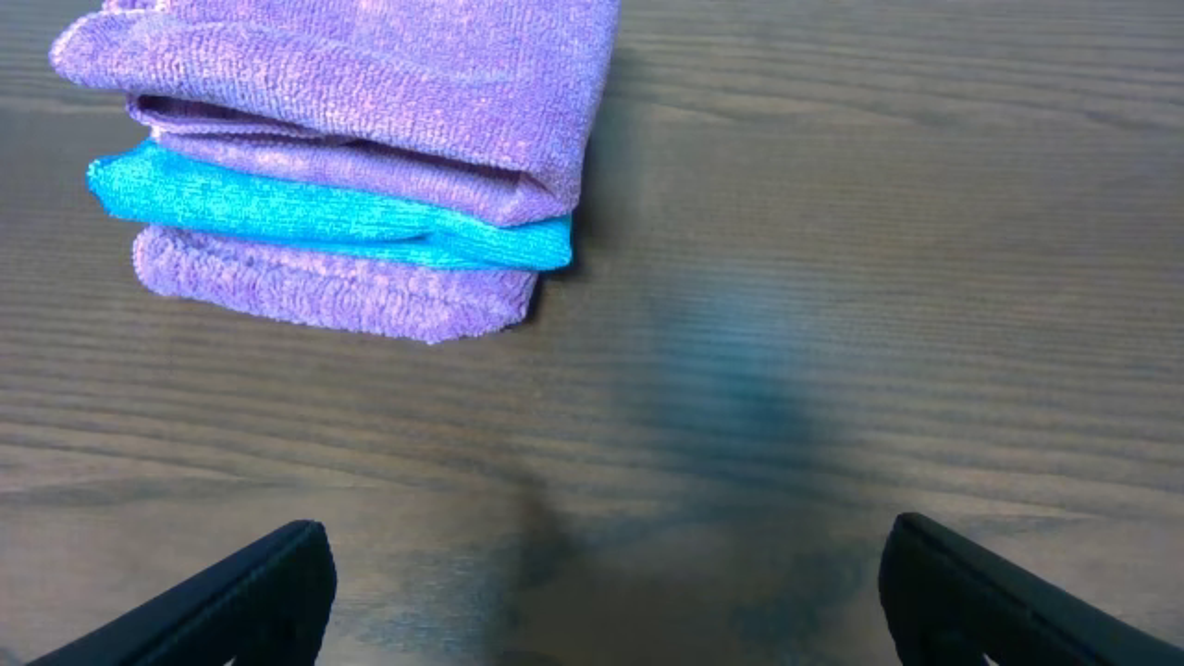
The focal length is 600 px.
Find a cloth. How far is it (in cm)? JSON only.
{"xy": [420, 100], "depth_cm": 16.2}
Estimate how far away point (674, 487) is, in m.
0.191
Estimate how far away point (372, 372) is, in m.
0.216
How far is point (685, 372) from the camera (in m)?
0.213
